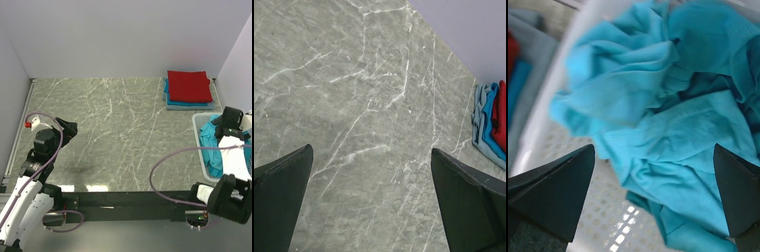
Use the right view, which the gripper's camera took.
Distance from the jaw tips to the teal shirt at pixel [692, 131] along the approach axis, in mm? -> 55 mm.
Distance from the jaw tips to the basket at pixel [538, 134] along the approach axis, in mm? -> 39 mm.
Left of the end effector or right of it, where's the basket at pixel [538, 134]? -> Left.
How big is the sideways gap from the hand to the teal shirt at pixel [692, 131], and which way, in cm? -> Right: 4.0 cm.
